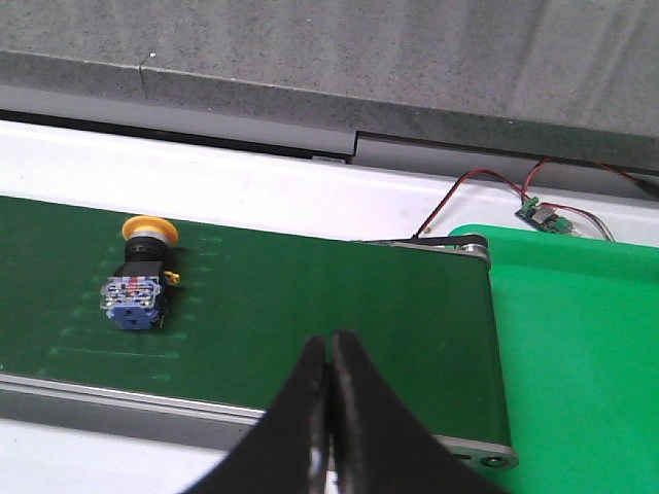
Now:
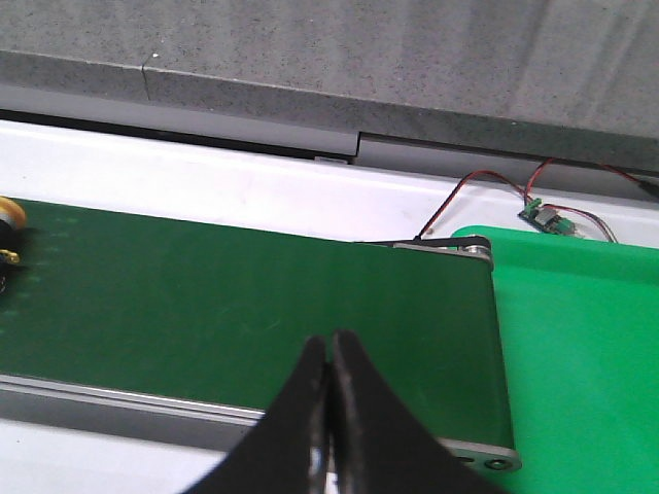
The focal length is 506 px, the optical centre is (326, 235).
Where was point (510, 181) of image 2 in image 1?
[507, 180]
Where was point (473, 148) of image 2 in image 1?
[470, 147]
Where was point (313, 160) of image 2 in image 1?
[311, 159]
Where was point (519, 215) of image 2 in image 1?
[516, 214]
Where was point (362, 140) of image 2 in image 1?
[360, 139]
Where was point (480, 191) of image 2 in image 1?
[477, 190]
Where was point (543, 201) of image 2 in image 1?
[540, 199]
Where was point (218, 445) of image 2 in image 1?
[220, 444]
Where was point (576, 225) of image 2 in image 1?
[573, 224]
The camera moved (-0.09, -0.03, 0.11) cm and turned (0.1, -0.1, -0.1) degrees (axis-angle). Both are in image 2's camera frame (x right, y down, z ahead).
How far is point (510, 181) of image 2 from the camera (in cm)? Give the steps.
Match in image 1: (507, 180)
Lens distortion: small
With the camera's turn undone = (507, 180) rotated by (-0.1, 0.1, 0.1) degrees = (508, 181)
Shift in x = 508 − 510 = -2 px, too small to triangulate
Depth ≈ 56.5 cm
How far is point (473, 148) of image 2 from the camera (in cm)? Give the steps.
Match in image 1: (470, 147)
Lens distortion: small
With the camera's turn undone = (470, 147) rotated by (-0.1, 0.1, 0.1) degrees = (471, 148)
Shift in x = 471 − 473 = -2 px, too small to triangulate
Depth ≈ 54.7 cm
